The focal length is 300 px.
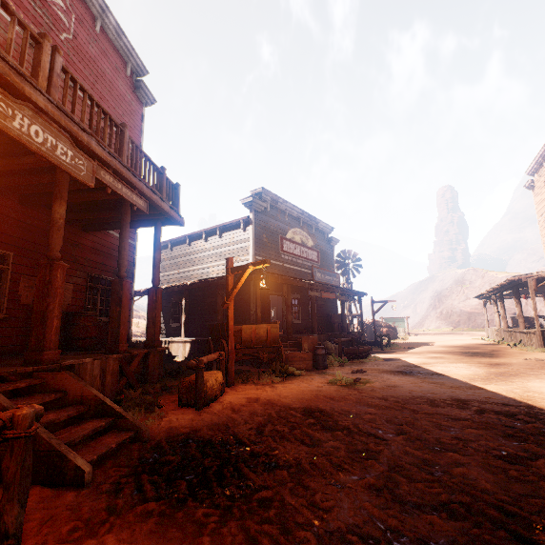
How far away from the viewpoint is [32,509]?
262 centimetres

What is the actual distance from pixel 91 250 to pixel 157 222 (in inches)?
112

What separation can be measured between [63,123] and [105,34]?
31.6 ft

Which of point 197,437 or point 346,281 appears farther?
point 346,281

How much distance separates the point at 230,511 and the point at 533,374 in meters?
9.61

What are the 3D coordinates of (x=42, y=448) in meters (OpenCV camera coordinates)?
(-2.30, 1.76, 3.07)

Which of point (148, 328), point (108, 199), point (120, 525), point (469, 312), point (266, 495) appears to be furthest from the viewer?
point (469, 312)

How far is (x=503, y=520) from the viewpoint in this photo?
2.31 metres

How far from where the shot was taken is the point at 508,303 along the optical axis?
50.8 m

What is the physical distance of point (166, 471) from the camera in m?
3.25

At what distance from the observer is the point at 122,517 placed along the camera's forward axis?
248 cm

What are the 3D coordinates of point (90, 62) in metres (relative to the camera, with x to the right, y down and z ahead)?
(-6.22, -7.16, 10.34)

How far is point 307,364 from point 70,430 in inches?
298

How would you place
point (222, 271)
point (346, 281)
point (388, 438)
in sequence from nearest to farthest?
point (388, 438)
point (222, 271)
point (346, 281)

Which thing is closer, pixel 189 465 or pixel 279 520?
pixel 279 520

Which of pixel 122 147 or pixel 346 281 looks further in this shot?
pixel 346 281

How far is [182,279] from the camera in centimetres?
1866

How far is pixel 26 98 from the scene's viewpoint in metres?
4.15

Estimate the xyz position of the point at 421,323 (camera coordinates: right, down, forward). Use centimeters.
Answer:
(3001, 1028, 6142)

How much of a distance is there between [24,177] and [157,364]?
17.5 feet

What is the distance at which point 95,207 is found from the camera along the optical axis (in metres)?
8.36

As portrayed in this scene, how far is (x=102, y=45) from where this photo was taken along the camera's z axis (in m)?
11.0

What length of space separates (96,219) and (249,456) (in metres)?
8.11
